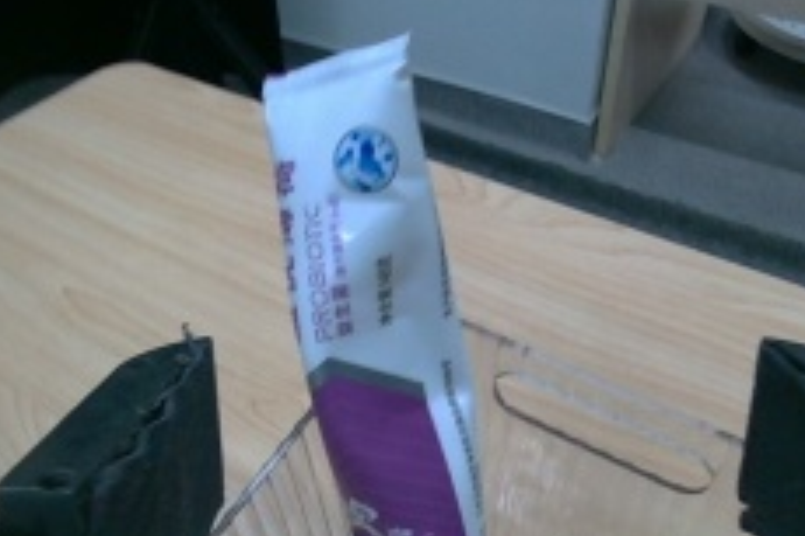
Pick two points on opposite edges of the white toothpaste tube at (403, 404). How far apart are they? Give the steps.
Physical size ≈ 3.6 cm
Edges: (321, 420), (472, 391)
Size in pixels = sqrt((472 - 321)^2 + (420 - 391)^2) = 154 px
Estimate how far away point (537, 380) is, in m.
0.183
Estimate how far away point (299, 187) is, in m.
0.157
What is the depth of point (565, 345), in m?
0.333
